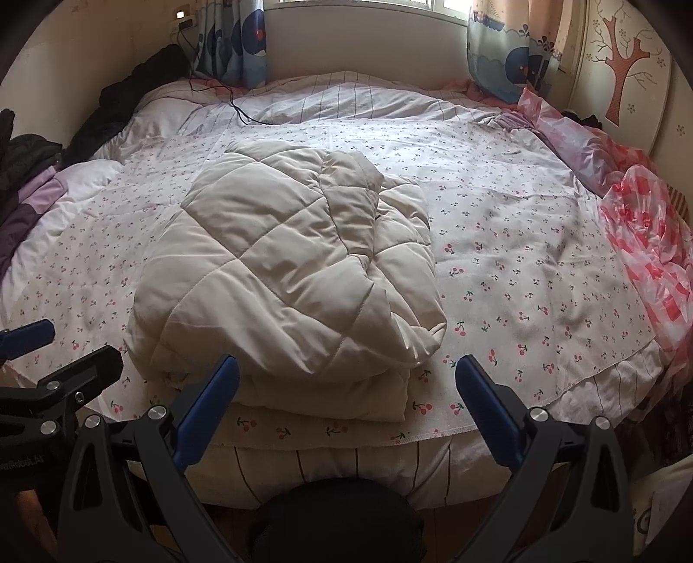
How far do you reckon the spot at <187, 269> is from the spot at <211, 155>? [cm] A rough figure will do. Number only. 55
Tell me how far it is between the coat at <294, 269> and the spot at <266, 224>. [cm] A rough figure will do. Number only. 5
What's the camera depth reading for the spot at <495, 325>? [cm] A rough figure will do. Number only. 26
